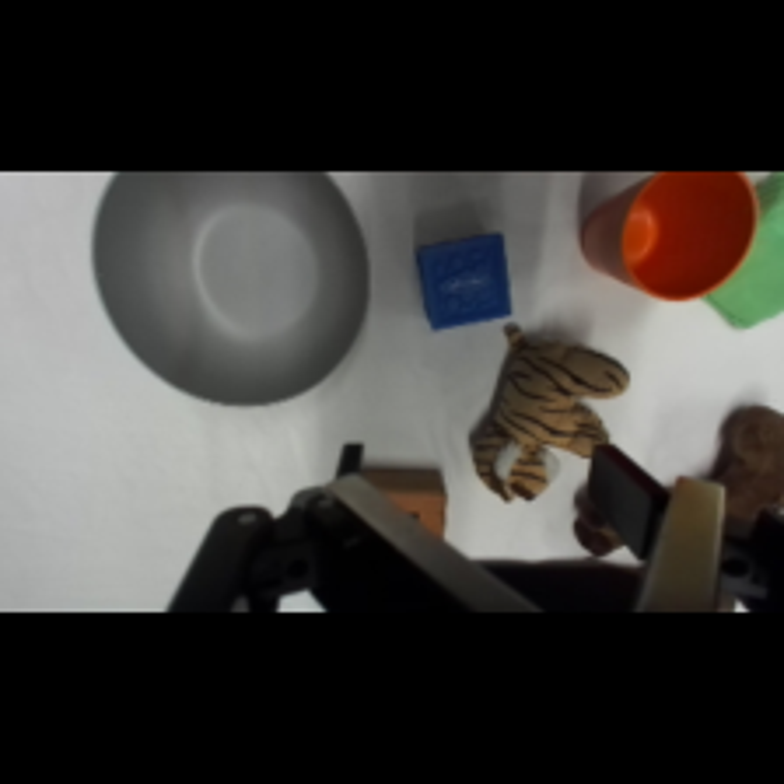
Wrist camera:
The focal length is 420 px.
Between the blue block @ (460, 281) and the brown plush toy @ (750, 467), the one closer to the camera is the blue block.
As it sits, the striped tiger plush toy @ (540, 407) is eight centimetres tall.
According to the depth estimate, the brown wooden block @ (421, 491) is thirty-five centimetres from the camera.
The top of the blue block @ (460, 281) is five centimetres above the table.
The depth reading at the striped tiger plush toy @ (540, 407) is thirty-one centimetres.
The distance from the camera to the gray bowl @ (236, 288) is thirty-four centimetres.
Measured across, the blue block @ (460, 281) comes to six centimetres.
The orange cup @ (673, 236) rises eight centimetres from the table.
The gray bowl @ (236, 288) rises six centimetres from the table.
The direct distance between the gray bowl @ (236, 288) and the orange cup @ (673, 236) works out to thirty-three centimetres.
